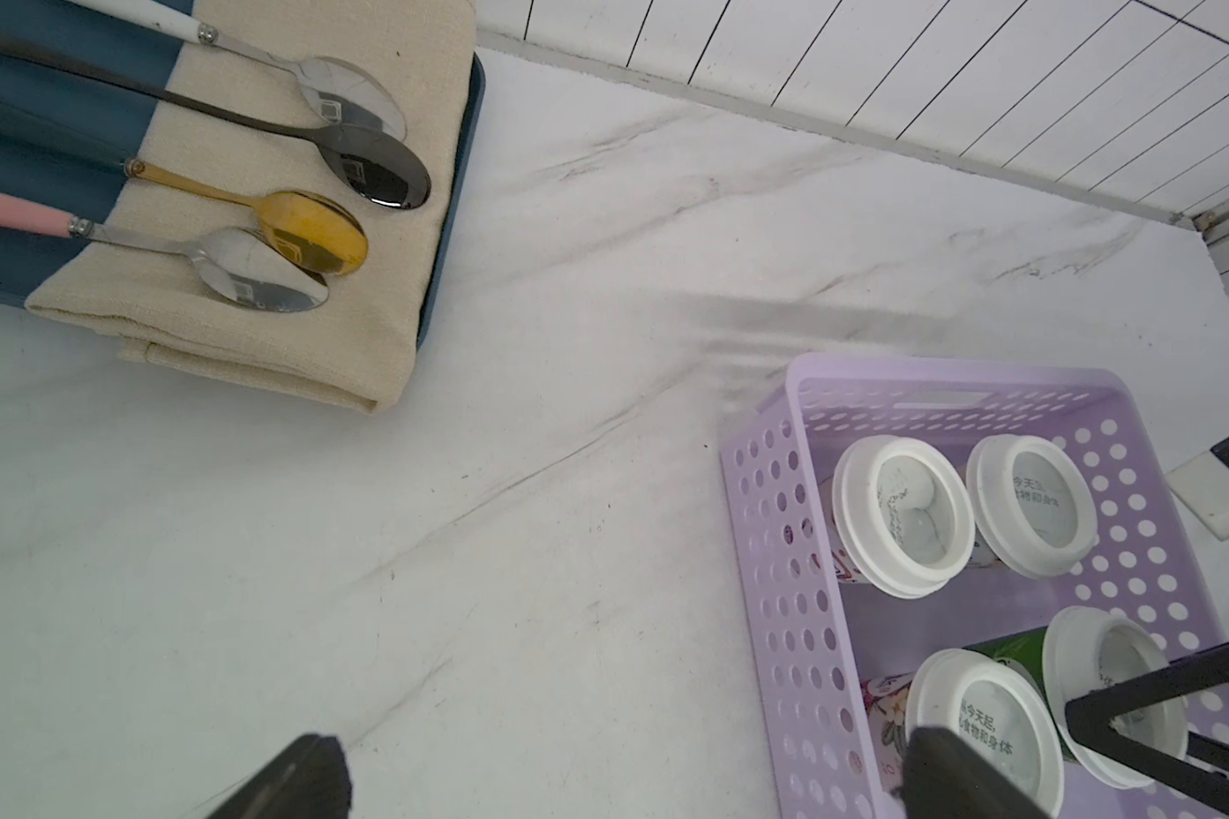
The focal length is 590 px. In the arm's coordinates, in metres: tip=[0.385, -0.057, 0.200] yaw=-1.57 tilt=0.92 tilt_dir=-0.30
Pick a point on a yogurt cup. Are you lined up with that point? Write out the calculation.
Yogurt cup: at (904, 497)
Going straight down, the gripper lands at: (448, 709)
Gap right in the picture ≈ 0.202 m
Gap up in the picture ≈ 0.087 m
Picture right, in the arm's axes = (cos(yaw), sin(yaw)) = (cos(-1.57), sin(-1.57)) = (0.001, -1.000)
Picture up, in the arm's axes = (-sin(yaw), cos(yaw)) = (1.000, 0.001)
Move = gap right × picture right + gap up × picture up = 0.202 × (0.001, -1.000) + 0.087 × (1.000, 0.001) = (0.087, -0.202) m
Target = tip + move = (0.385, -0.057) + (0.087, -0.202) = (0.472, -0.259) m
Distance to move = √(0.087² + (-0.202)²) = 0.220 m
Lined up (within 0.02 m)? 0.220 ≥ 0.02, so no
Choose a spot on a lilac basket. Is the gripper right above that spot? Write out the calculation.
Lilac basket: at (834, 633)
Going straight down, the gripper lands at: (448, 709)
Gap right in the picture ≈ 0.141 m
Gap up in the picture ≈ 0.027 m
Picture right, in the arm's axes = (cos(yaw), sin(yaw)) = (cos(-1.57), sin(-1.57)) = (0.001, -1.000)
Picture up, in the arm's axes = (-sin(yaw), cos(yaw)) = (1.000, 0.001)
Move = gap right × picture right + gap up × picture up = 0.141 × (0.001, -1.000) + 0.027 × (1.000, 0.001) = (0.027, -0.141) m
Target = tip + move = (0.385, -0.057) + (0.027, -0.141) = (0.412, -0.198) m
Distance to move = √(0.027² + (-0.141)²) = 0.144 m
Lined up (within 0.02 m)? 0.144 ≥ 0.02, so no
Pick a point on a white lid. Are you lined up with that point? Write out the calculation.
White lid: at (969, 695)
Going straight down, the gripper lands at: (448, 709)
Gap right in the picture ≈ 0.210 m
Gap up in the picture ≈ 0.004 m
Picture right, in the arm's axes = (cos(yaw), sin(yaw)) = (cos(-1.57), sin(-1.57)) = (0.001, -1.000)
Picture up, in the arm's axes = (-sin(yaw), cos(yaw)) = (1.000, 0.001)
Move = gap right × picture right + gap up × picture up = 0.210 × (0.001, -1.000) + 0.004 × (1.000, 0.001) = (0.004, -0.210) m
Target = tip + move = (0.385, -0.057) + (0.004, -0.210) = (0.389, -0.267) m
Distance to move = √(0.004² + (-0.210)²) = 0.210 m
Lined up (within 0.02 m)? 0.210 ≥ 0.02, so no
